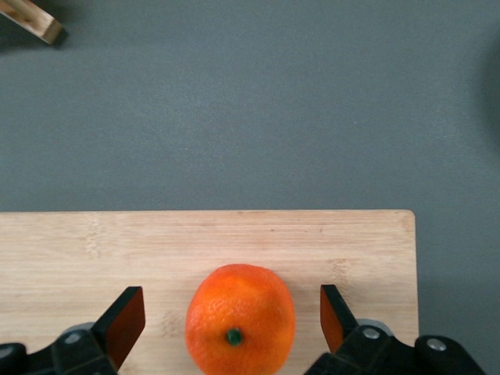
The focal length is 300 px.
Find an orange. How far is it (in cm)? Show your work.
Pixel: (240, 318)
Edges: (186, 319), (294, 319)
Apparent span = 294 - 186 = 108 px
Real span ~ 6.4 cm
Depth = focal length * real span / apparent span = 300 * 6.4 / 108 = 17.8 cm
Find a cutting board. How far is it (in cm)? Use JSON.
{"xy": [68, 262], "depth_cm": 22.5}
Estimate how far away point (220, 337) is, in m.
0.163
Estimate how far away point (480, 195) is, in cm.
23.4
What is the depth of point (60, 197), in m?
0.241
